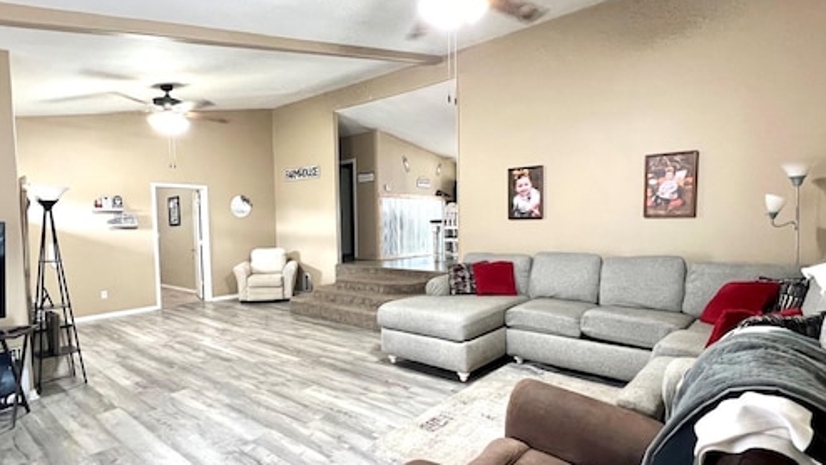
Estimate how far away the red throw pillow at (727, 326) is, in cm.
264.5
